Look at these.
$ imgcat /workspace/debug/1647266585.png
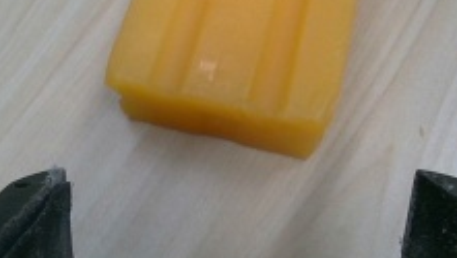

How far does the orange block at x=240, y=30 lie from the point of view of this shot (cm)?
14.2 cm
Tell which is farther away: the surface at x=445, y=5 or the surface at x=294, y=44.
the surface at x=445, y=5
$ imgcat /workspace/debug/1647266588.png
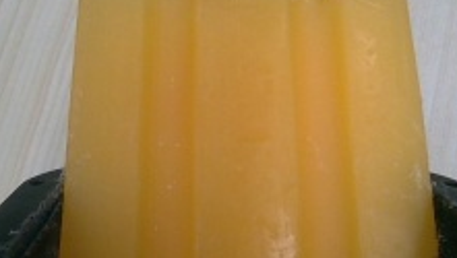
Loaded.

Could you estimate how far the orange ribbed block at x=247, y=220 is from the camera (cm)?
7.7 cm
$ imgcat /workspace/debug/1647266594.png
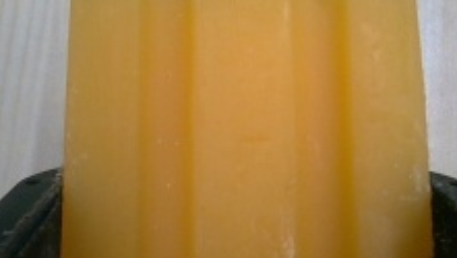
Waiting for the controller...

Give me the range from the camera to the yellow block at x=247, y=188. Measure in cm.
7.6 cm
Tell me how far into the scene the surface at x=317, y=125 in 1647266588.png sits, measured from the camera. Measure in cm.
8.3 cm
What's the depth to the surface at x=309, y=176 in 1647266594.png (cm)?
7.9 cm
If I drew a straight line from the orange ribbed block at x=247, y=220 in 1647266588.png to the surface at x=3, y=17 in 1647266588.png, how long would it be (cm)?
26.9 cm
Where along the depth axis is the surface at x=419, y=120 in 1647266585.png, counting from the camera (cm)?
16.4 cm
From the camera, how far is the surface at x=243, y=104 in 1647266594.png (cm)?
7.9 cm
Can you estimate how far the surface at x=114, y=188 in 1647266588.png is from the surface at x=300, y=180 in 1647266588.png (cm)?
3.3 cm
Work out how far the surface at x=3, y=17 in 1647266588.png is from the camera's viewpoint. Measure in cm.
28.4 cm
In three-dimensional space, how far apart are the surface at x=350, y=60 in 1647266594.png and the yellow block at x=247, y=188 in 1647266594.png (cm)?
3.0 cm
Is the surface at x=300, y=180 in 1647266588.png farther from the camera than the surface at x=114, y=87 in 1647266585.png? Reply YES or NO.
NO
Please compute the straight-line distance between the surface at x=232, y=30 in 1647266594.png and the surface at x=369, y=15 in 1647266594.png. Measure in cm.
2.5 cm
